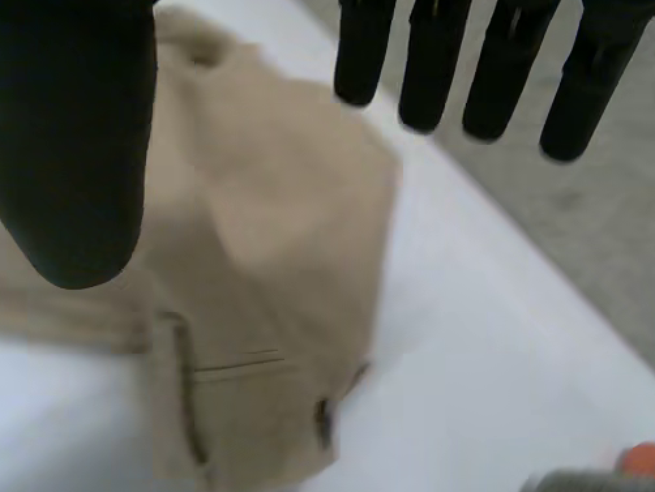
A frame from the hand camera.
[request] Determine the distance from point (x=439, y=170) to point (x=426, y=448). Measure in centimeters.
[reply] 38.0
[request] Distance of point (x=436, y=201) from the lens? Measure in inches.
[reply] 21.8
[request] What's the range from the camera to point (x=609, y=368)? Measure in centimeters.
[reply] 52.5
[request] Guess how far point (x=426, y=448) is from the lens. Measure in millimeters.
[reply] 316
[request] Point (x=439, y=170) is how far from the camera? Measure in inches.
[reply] 24.3
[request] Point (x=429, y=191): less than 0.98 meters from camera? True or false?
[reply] true
